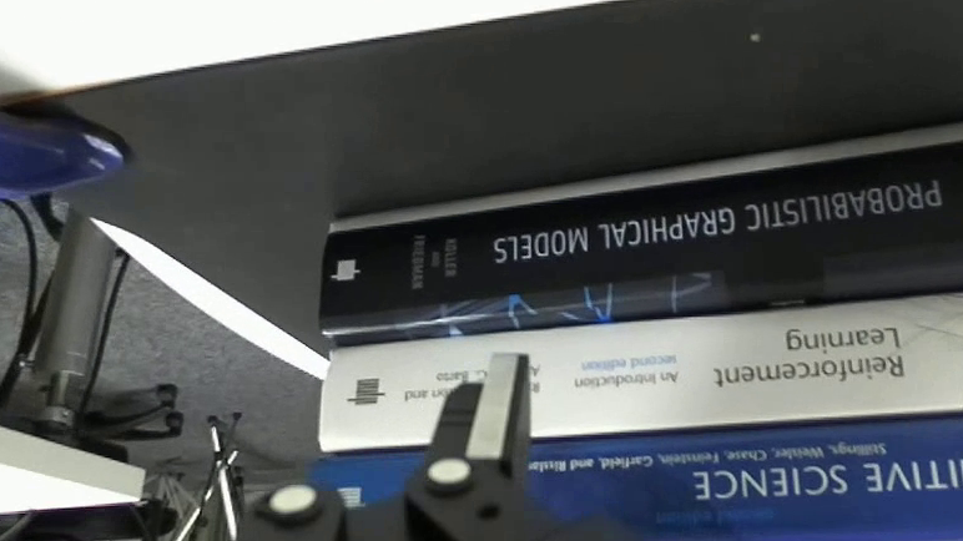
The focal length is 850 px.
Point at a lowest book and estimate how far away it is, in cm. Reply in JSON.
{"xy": [883, 215], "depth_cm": 26.7}
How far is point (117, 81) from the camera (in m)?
0.241
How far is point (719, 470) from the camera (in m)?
0.271
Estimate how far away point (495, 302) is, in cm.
28.8
